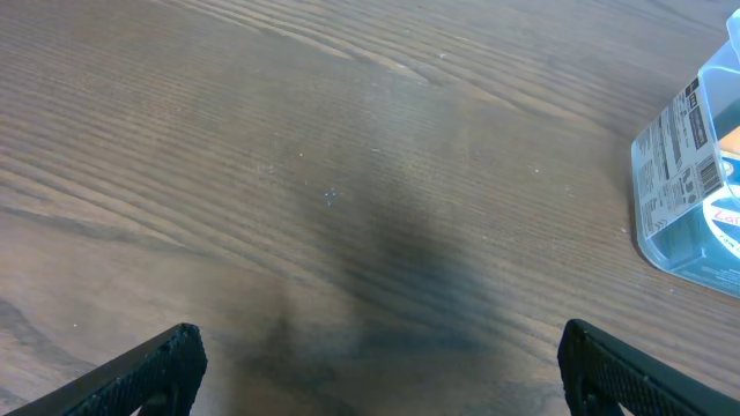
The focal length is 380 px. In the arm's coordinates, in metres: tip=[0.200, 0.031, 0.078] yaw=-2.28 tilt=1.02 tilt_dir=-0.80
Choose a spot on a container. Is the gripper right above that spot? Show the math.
Container: at (687, 145)
Spot straight below the gripper: (341, 387)
Gap right in the image ≈ 0.184 m
Gap up in the image ≈ 0.119 m
Image right, in the arm's axes = (cos(yaw), sin(yaw)) = (cos(-2.28), sin(-2.28)) = (-0.651, -0.759)
Image up, in the arm's axes = (-sin(yaw), cos(yaw)) = (0.759, -0.651)
Move = gap right · image right + gap up · image up = 0.184 · (-0.651, -0.759) + 0.119 · (0.759, -0.651) = (-0.029, -0.217) m
Target = tip + move = (0.200, 0.031) + (-0.029, -0.217) = (0.171, -0.186) m
Distance to move = √((-0.029)² + (-0.217)²) = 0.219 m
Lined up (within 0.02 m)? 0.219 ≥ 0.02, so no
